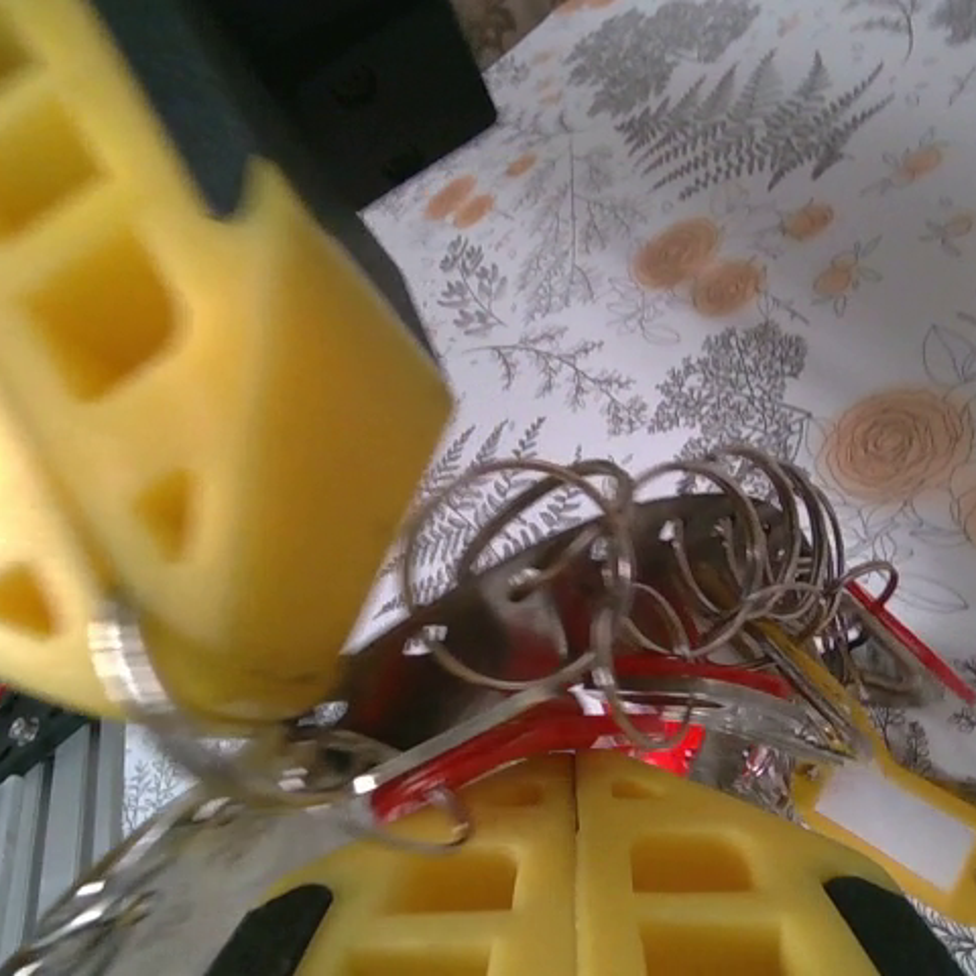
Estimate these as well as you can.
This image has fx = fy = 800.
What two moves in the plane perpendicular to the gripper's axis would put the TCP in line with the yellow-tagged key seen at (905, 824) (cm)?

right by 7.1 centimeters / down by 6.3 centimeters

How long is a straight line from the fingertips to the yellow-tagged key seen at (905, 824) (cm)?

10.8 centimeters

